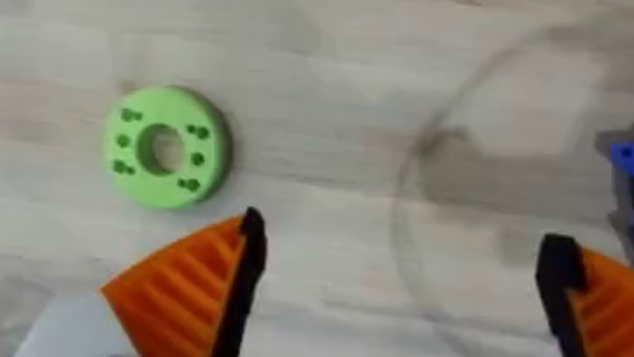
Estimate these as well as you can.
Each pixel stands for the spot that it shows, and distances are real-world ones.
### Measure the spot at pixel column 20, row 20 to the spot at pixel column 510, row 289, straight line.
41.1cm

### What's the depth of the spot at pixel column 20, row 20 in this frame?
51.1cm

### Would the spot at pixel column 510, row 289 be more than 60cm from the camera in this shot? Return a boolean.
false

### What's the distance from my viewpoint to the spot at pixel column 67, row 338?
16.1cm

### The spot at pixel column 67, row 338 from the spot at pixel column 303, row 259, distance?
31.8cm

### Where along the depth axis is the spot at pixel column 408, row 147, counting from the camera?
44.4cm

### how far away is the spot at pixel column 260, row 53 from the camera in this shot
46.5cm

